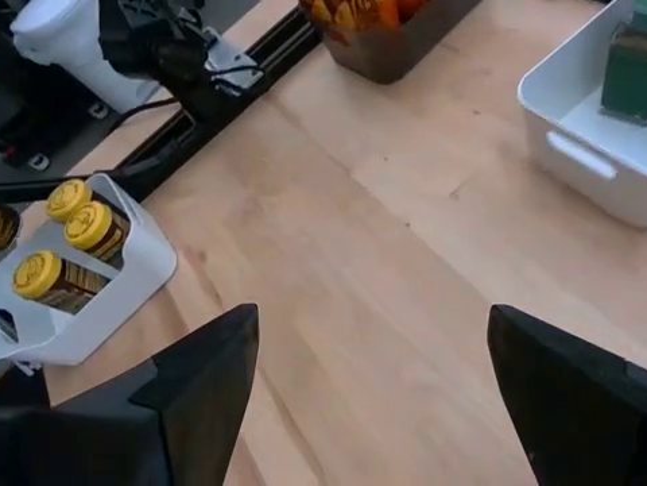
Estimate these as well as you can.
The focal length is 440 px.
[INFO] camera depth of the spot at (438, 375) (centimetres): 34
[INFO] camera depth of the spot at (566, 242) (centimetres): 34
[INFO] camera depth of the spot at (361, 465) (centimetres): 33
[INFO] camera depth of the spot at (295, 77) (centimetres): 58
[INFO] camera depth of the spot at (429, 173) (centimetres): 43
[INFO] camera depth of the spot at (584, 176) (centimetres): 33
